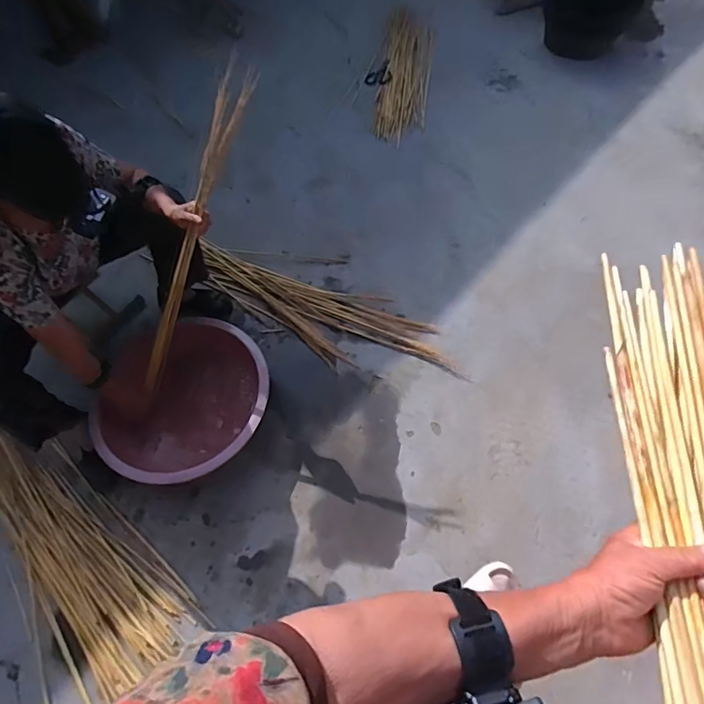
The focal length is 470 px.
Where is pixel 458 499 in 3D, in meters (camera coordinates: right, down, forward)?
(0.285, 0.394, 1.248)

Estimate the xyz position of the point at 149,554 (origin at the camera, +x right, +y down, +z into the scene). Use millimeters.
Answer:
(-519, 517, 1196)

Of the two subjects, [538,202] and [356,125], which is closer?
[538,202]

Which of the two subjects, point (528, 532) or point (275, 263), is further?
point (275, 263)

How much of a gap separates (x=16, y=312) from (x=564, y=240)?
157.8 centimetres

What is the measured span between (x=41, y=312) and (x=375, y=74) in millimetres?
1858

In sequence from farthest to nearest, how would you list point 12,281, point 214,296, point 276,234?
1. point 276,234
2. point 214,296
3. point 12,281

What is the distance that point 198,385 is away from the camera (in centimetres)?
132.2

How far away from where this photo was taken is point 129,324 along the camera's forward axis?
5.148ft

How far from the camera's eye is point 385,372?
1434 mm

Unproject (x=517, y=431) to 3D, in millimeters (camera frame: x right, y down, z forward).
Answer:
(474, 228, 1341)

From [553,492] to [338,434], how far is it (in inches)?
23.76

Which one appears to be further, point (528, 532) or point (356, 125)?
point (356, 125)

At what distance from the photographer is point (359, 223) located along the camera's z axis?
174.4 cm

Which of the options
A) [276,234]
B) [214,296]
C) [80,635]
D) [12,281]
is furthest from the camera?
[276,234]

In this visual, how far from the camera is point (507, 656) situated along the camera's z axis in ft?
0.971

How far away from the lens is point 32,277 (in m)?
0.991

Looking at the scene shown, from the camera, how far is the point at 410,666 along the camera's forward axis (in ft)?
0.939

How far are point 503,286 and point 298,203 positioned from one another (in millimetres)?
840

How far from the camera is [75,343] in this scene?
1.129 meters

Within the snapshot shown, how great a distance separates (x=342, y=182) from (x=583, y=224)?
0.918 meters

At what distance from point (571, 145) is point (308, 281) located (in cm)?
119.9

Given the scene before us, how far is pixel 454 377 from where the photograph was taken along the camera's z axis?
1.429 m
